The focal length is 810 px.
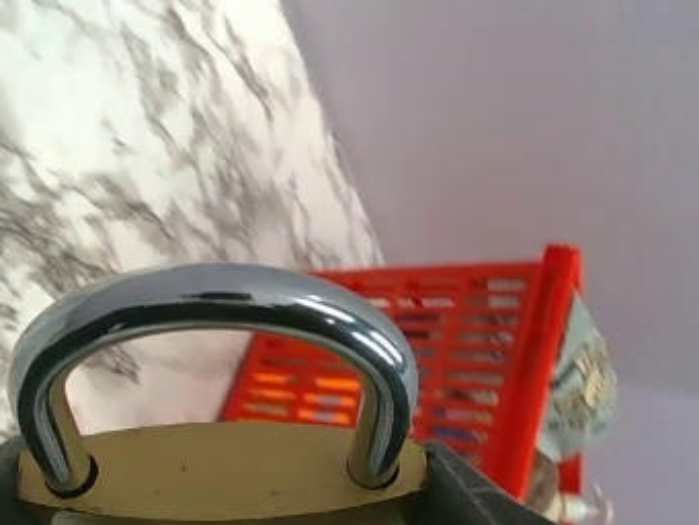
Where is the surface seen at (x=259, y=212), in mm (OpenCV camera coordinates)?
(-74, -40, 656)

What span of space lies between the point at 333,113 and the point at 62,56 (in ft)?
1.199

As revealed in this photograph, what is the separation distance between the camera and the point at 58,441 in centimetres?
11.3

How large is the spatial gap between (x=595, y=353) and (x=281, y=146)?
29.8cm

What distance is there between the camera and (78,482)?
0.122 m

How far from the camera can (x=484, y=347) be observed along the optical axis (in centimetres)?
56.7

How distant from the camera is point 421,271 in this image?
0.636 m

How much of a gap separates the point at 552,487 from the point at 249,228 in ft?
0.976

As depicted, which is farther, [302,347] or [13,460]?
[302,347]

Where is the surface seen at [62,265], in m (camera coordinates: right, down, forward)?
(-0.161, 0.001, 0.438)

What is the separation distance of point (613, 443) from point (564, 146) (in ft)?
1.498

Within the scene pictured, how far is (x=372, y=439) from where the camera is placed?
120 millimetres

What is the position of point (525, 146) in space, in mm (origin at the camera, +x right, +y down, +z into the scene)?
(152, -99, 737)

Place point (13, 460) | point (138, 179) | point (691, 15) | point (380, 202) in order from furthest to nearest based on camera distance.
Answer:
1. point (380, 202)
2. point (691, 15)
3. point (138, 179)
4. point (13, 460)

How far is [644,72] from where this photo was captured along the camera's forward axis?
25.02 inches

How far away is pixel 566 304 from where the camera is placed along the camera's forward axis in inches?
22.33

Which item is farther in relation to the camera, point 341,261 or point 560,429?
point 341,261

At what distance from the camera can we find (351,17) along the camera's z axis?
670 mm

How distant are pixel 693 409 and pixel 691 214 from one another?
364 millimetres

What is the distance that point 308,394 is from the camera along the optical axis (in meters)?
0.595

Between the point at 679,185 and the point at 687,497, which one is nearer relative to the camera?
the point at 679,185

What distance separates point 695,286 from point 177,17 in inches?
22.83

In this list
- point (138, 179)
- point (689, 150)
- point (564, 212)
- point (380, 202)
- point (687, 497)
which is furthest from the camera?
point (687, 497)
